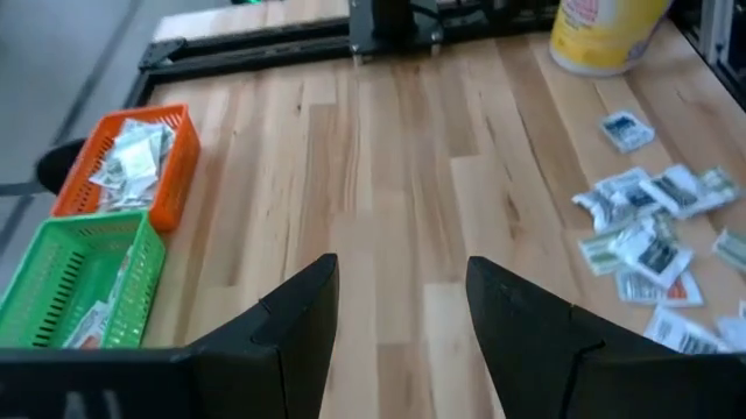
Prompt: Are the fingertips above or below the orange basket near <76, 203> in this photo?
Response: below

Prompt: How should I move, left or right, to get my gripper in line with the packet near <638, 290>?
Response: right

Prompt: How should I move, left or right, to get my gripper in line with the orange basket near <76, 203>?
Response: left

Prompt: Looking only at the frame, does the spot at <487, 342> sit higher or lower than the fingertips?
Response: lower

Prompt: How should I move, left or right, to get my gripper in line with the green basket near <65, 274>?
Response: left

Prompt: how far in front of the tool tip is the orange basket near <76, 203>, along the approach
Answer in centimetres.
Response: ~28 centimetres

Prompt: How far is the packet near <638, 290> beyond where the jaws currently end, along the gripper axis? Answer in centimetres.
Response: ~18 centimetres

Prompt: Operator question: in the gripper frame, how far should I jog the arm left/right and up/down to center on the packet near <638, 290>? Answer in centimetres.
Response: right 21 centimetres, down 11 centimetres

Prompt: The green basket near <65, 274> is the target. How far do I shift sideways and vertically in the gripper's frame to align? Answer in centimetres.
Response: left 32 centimetres, down 13 centimetres

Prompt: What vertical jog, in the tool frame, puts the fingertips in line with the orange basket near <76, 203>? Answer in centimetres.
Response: down 7 centimetres

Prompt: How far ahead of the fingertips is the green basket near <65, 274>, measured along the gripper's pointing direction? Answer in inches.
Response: ~9 inches

